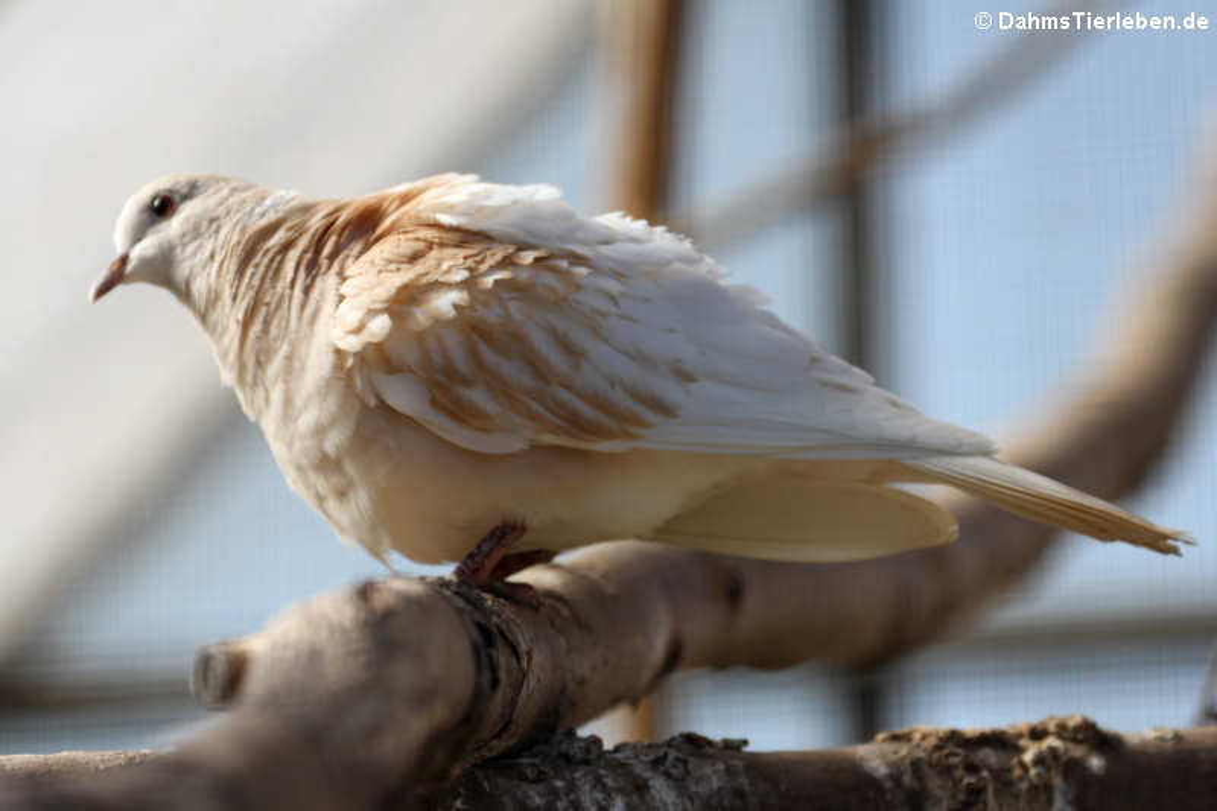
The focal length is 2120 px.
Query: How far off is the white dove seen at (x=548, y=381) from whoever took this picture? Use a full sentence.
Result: Measured from the camera, the white dove seen at (x=548, y=381) is 48.2cm away.
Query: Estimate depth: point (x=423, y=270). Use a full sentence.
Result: Measured from the camera, point (x=423, y=270) is 48.3cm away.
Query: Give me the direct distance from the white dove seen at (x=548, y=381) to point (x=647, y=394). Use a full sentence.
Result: The direct distance between the white dove seen at (x=548, y=381) and point (x=647, y=394) works out to 2.3cm.
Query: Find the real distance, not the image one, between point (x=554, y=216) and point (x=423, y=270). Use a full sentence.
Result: The actual distance between point (x=554, y=216) and point (x=423, y=270) is close to 4.1cm.
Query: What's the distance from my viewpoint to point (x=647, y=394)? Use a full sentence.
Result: Looking through the camera, point (x=647, y=394) is about 48.7cm away.
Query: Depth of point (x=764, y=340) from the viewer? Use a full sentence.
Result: The camera is separated from point (x=764, y=340) by 50.6cm.
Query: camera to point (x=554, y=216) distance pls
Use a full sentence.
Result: Relative to the camera, point (x=554, y=216) sits at a depth of 50.8cm.
